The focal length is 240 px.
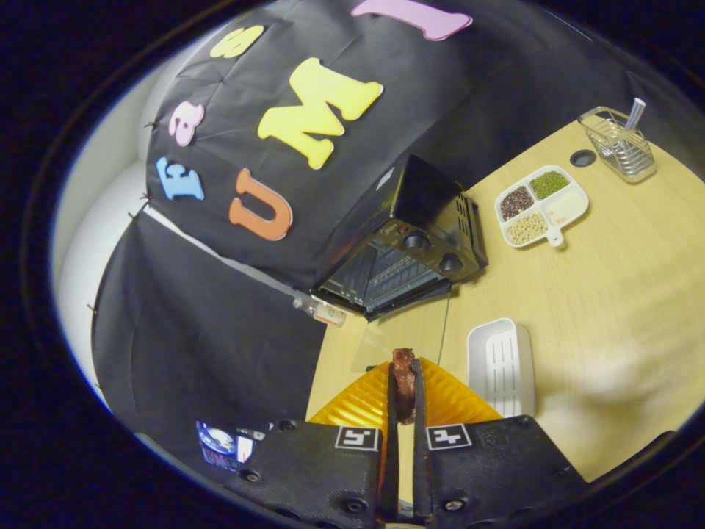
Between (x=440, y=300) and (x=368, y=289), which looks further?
(x=368, y=289)

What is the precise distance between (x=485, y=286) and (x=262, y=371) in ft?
3.605

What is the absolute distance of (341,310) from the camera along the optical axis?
0.820 meters

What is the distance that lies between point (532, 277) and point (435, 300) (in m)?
0.211

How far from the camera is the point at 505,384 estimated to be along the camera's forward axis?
202 mm

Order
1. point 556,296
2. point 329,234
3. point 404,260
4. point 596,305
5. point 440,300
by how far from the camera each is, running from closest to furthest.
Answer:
1. point 596,305
2. point 556,296
3. point 440,300
4. point 404,260
5. point 329,234

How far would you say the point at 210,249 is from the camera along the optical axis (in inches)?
48.29

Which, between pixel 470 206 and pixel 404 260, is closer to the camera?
pixel 470 206

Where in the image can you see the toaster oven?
(407, 261)

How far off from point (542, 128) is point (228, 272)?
1.498m

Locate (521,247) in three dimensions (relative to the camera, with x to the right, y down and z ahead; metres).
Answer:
(0.266, -0.034, 0.308)

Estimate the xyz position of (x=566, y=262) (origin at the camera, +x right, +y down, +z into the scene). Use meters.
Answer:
(0.280, -0.004, 0.219)

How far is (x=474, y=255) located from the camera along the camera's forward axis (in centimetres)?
34.1

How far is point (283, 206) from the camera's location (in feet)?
2.786

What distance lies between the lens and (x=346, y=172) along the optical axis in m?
0.675

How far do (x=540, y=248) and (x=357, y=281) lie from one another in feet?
1.386

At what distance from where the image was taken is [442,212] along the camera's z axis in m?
0.353

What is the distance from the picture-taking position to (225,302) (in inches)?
43.15
